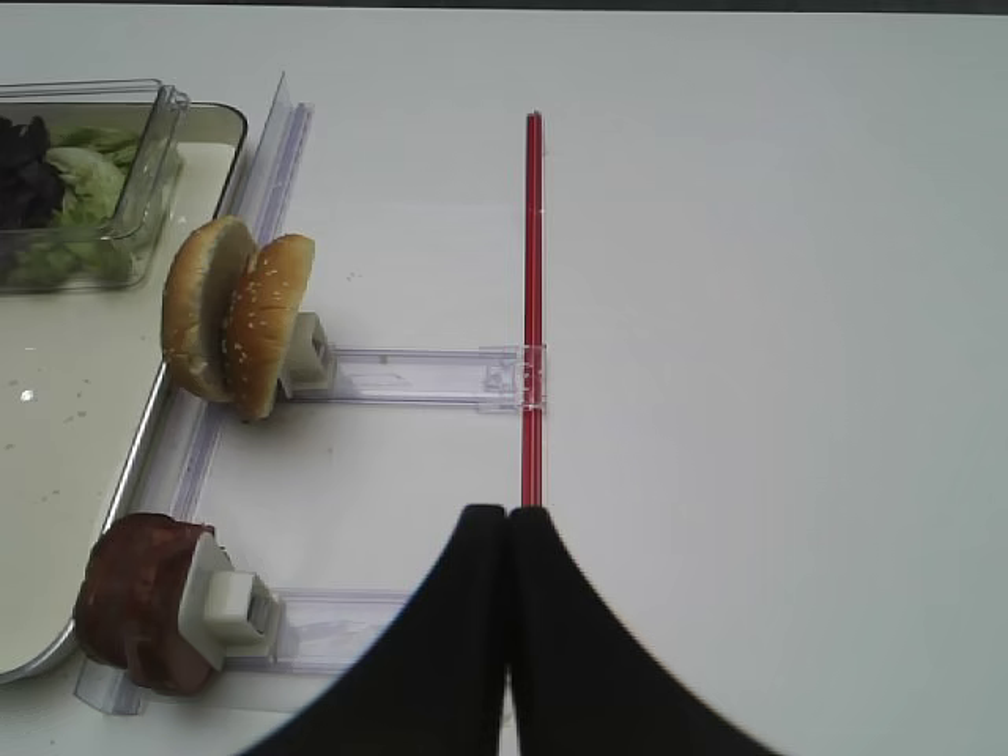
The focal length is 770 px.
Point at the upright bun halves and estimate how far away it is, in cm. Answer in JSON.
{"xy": [238, 323], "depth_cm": 33.5}
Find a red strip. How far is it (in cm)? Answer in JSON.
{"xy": [534, 284], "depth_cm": 45.0}
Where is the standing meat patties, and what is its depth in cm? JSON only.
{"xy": [134, 622], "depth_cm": 27.5}
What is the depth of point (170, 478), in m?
0.38
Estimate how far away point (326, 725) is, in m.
0.07
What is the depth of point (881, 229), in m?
0.47
